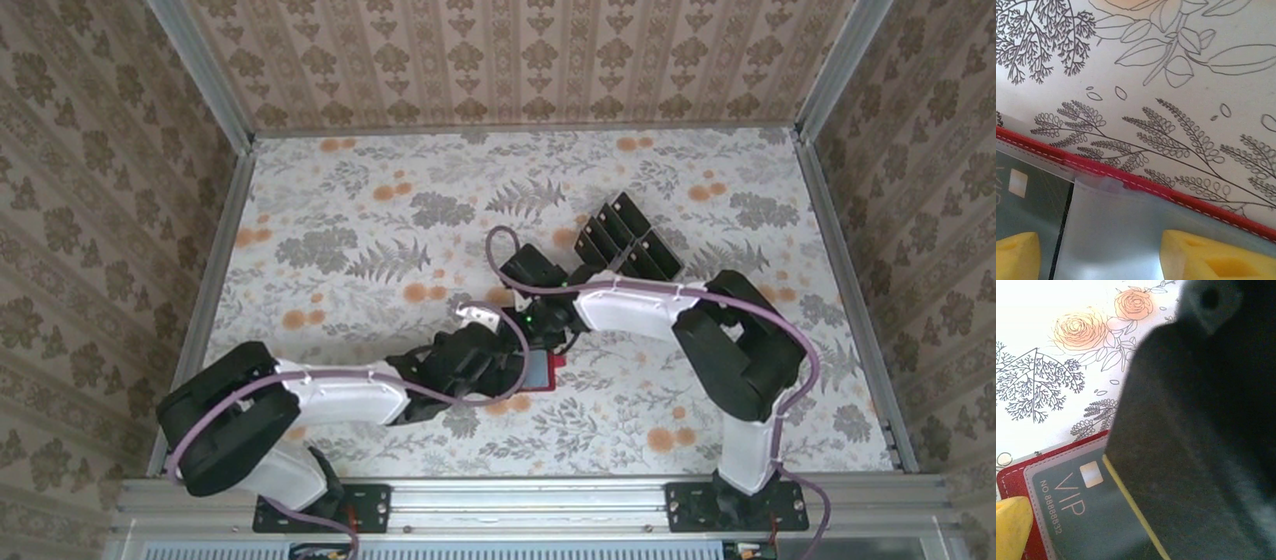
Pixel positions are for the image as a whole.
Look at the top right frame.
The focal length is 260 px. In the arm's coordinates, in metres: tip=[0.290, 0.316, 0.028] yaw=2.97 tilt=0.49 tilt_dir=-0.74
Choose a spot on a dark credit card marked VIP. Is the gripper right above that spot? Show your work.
Dark credit card marked VIP: pixel (1008, 191)
Where the gripper would land: (1110, 230)
Gap right in the picture ≈ -0.051 m
Gap up in the picture ≈ 0.008 m
Picture right, in the arm's axes = (cos(yaw), sin(yaw)) = (cos(2.97), sin(2.97)) = (-0.985, 0.171)
Picture up, in the arm's axes = (-sin(yaw), cos(yaw)) = (-0.171, -0.985)
Move = gap right × picture right + gap up × picture up = -0.051 × (-0.985, 0.171) + 0.008 × (-0.171, -0.985) = (0.049, -0.017) m
Goal = tip + move = (0.290, 0.316) + (0.049, -0.017) = (0.339, 0.299) m
Distance to move = √(0.049² + (-0.017)²) = 0.052 m
Lined up (within 0.02 m)? 0.052 ≥ 0.02, so no
